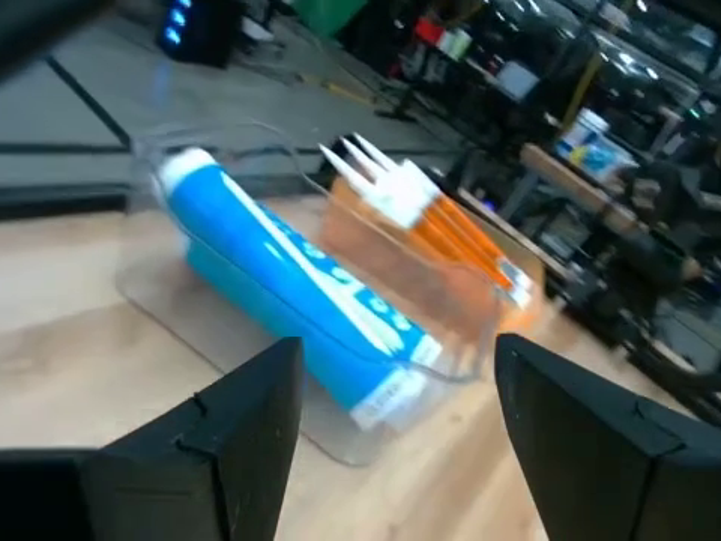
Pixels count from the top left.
From the blue sealant tubes seen at (281, 293) to point (280, 119) it is 3.0 m.
In the depth comparison of point (380, 226) and point (648, 409), the closer one is point (648, 409).
The blue sealant tubes seen at (281, 293) is at a depth of 0.3 m.
Along the camera's viewing axis, point (137, 44) is 2.9 m out.
Of point (571, 293) and point (280, 119), the one sitting further away is point (280, 119).
Ranking point (233, 90) and point (544, 129) by depth, the farther comes out as point (544, 129).
A straight line from point (571, 293) to point (380, 226) would be 0.4 m long.
